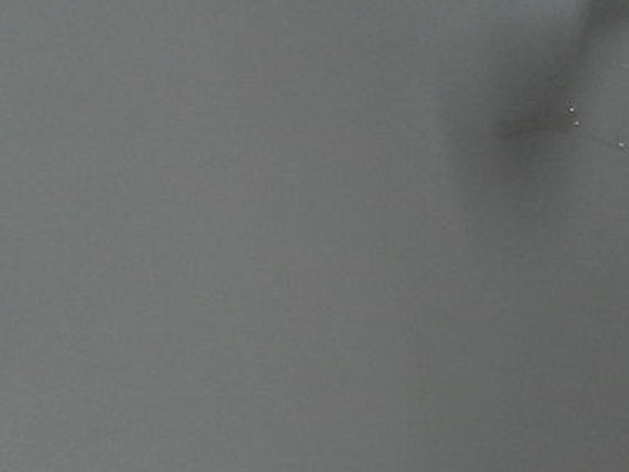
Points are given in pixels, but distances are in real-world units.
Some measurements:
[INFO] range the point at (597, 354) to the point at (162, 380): 19.1 centimetres
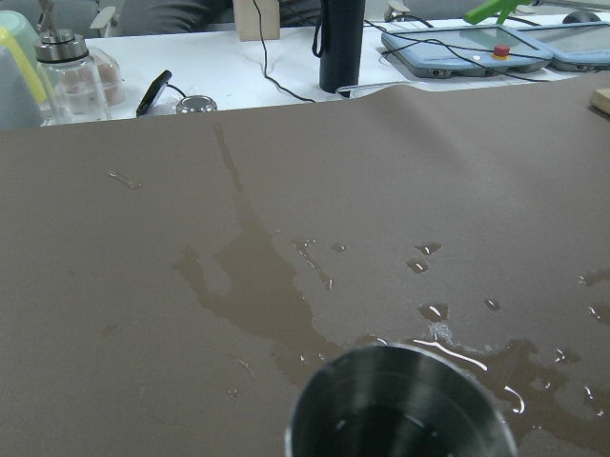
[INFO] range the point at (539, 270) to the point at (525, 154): 16.5 centimetres
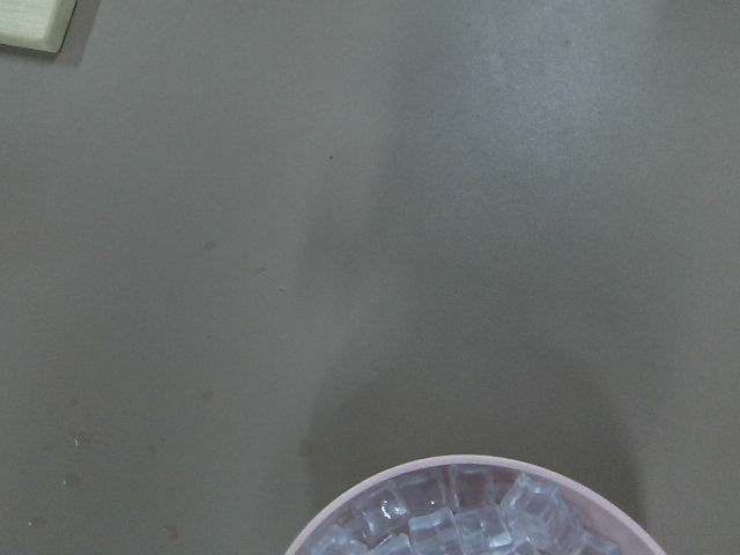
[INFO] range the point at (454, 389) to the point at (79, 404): 25.7 centimetres
